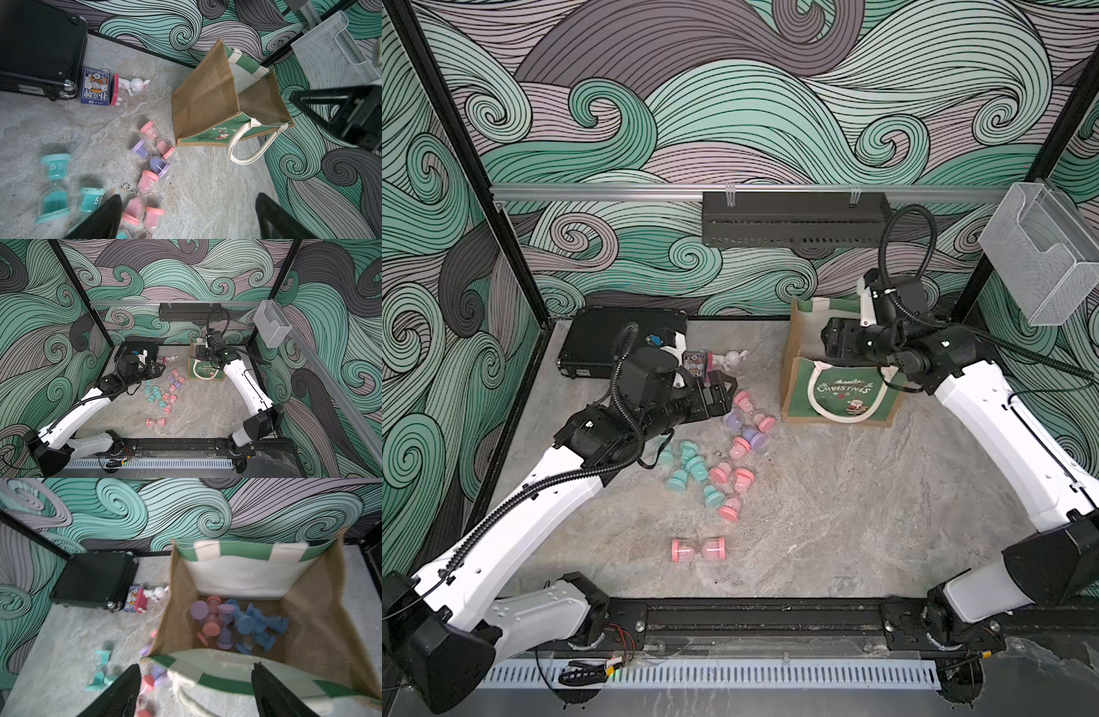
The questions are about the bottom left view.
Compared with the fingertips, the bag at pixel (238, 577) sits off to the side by 9.2 cm to the right.
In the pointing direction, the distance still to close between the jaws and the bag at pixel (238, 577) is 20.8 cm.
